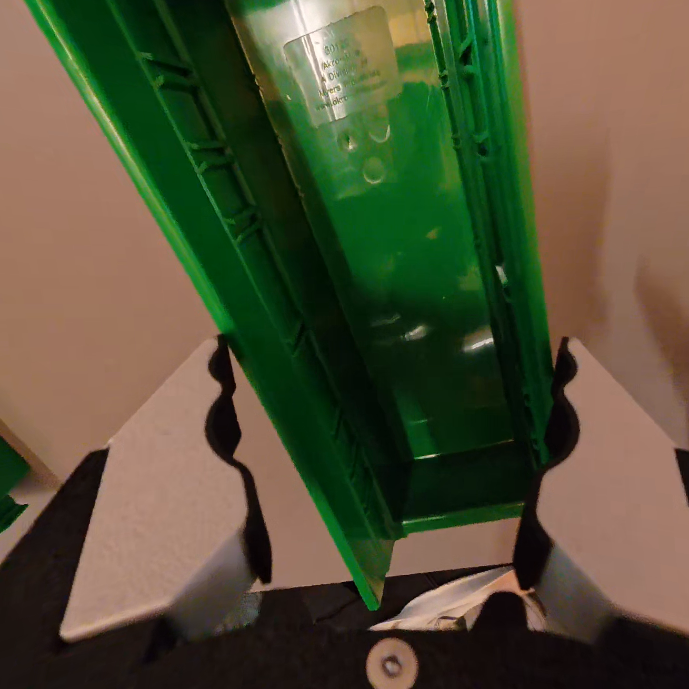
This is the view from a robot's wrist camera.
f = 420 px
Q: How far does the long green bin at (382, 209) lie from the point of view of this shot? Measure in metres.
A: 0.203 metres
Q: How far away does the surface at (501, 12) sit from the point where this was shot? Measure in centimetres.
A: 10.1 centimetres
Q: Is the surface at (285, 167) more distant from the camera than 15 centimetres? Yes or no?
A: yes
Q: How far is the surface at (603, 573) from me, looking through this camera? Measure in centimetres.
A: 5.7 centimetres
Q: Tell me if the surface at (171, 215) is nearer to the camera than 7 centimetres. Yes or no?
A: no
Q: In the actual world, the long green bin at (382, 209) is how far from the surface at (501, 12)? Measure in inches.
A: 4.1 inches
